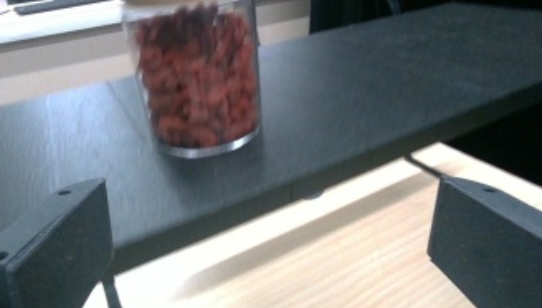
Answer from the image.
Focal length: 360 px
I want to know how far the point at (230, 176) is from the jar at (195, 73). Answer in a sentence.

The real-world distance between the point at (230, 176) and the jar at (195, 73) is approximately 51 millimeters.

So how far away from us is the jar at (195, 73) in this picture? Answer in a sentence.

Looking through the camera, the jar at (195, 73) is about 166 millimeters away.

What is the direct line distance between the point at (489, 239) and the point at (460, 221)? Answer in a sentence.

The distance separating the point at (489, 239) and the point at (460, 221) is roughly 9 millimeters.

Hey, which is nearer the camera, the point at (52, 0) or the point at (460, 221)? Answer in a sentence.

Between the point at (460, 221) and the point at (52, 0), the nearer to the camera turns out to be the point at (460, 221).

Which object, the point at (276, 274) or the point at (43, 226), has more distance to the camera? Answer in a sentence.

Of the two, the point at (276, 274) and the point at (43, 226), the farther is the point at (276, 274).

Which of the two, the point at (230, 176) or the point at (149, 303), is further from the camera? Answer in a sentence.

Between the point at (230, 176) and the point at (149, 303), the one lying at greater depth is the point at (149, 303).

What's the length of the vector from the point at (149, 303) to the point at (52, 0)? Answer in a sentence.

The estimated distance from the point at (52, 0) to the point at (149, 303) is 1452 millimeters.

